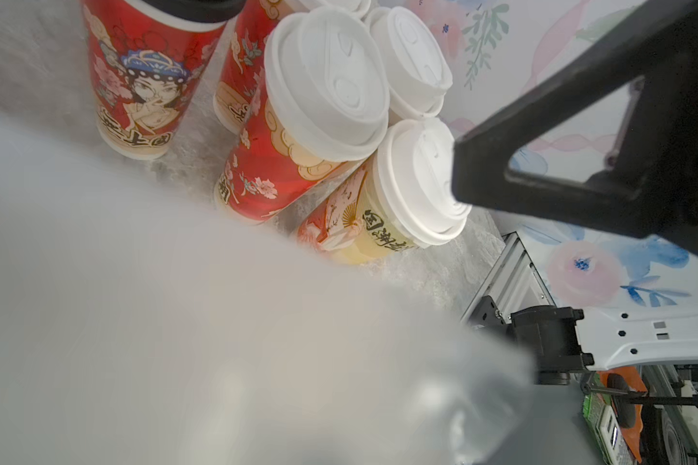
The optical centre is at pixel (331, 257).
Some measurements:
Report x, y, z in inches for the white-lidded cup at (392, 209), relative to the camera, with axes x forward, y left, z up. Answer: (8.7, -1.8, 1.4)
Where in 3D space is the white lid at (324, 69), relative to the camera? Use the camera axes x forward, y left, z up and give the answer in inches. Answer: (7.0, 0.0, 4.0)
